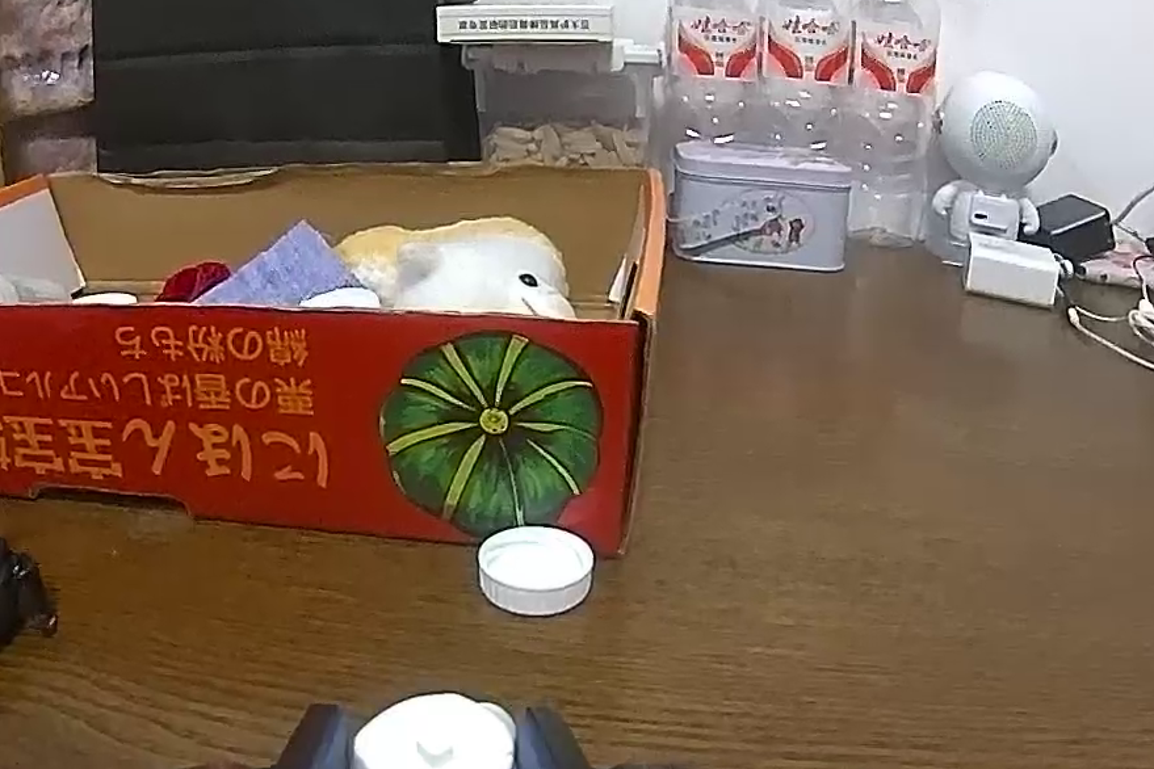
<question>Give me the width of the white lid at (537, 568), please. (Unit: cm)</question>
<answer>3 cm</answer>
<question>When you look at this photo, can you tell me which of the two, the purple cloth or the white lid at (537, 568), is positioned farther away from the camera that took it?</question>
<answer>the purple cloth</answer>
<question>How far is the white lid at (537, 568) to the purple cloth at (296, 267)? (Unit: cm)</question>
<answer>19 cm</answer>
